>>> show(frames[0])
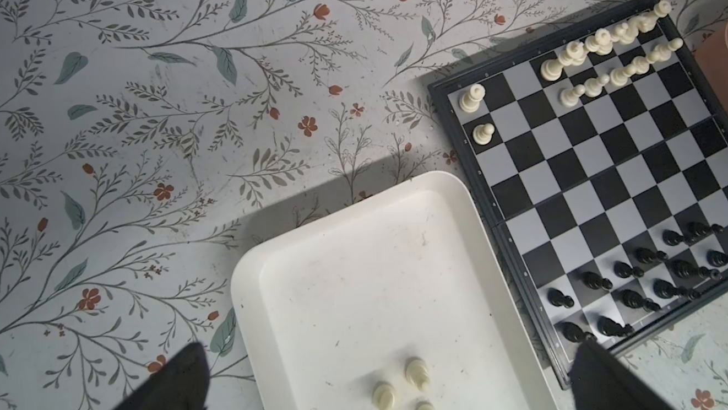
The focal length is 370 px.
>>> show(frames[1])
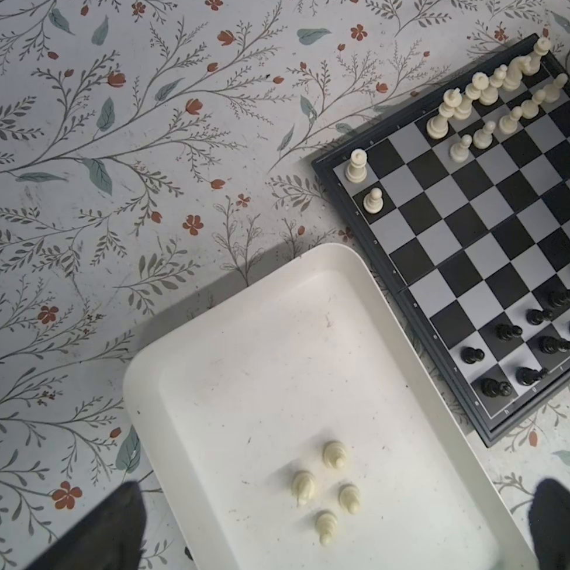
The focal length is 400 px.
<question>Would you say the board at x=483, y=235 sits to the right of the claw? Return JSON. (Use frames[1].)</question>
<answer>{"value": true}</answer>
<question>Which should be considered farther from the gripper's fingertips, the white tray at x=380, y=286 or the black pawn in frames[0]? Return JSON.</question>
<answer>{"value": "black pawn"}</answer>
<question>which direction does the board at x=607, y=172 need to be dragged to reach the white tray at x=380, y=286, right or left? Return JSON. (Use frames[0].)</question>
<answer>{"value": "left"}</answer>
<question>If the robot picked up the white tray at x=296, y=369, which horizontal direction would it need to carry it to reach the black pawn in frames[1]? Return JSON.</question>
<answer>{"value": "right"}</answer>
